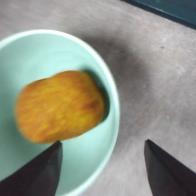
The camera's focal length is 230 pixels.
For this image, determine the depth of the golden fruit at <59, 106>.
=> 16.2 centimetres.
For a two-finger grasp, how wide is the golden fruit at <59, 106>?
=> 4.9 centimetres.
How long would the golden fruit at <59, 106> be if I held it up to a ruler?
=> 6.9 centimetres.
